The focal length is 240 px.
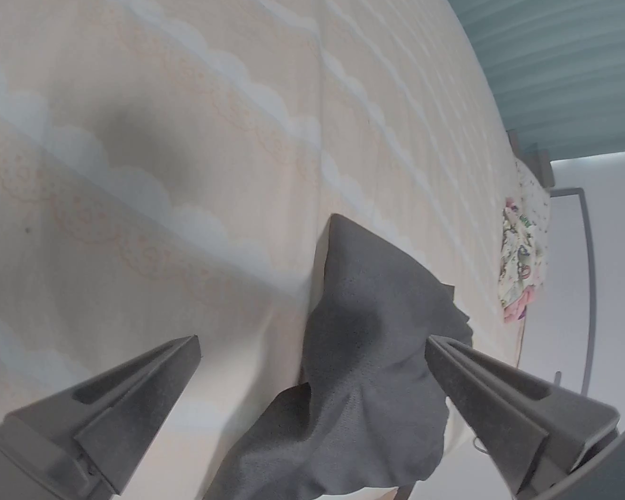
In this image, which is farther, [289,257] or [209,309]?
[289,257]

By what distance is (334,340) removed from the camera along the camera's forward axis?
13.2 centimetres

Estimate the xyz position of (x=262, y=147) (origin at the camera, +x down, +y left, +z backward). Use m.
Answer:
(-0.052, 0.026, -0.118)

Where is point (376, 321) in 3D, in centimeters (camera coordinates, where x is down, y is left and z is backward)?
(4.3, -3.8, -14.4)

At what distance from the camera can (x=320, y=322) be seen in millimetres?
134

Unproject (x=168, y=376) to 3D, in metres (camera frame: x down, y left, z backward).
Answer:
(0.043, 0.047, -0.070)

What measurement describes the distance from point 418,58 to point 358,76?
7.25 inches

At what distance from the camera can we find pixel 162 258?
0.294ft

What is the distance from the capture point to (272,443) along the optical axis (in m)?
0.105

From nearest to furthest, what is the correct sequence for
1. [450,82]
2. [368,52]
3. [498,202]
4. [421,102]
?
1. [368,52]
2. [421,102]
3. [450,82]
4. [498,202]

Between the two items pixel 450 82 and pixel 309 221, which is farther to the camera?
pixel 450 82

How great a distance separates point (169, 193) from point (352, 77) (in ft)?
0.541

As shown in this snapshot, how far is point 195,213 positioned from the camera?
3.85 inches

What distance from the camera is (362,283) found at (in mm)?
141

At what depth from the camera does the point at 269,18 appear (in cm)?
11.5

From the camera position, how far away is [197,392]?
97 millimetres

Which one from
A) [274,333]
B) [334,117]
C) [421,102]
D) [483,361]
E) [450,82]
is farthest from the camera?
[450,82]

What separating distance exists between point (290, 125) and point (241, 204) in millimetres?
55

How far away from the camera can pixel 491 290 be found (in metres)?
0.503

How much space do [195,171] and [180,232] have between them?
2.7 centimetres

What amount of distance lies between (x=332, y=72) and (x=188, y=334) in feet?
0.614

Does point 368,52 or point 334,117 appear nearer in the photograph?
point 334,117
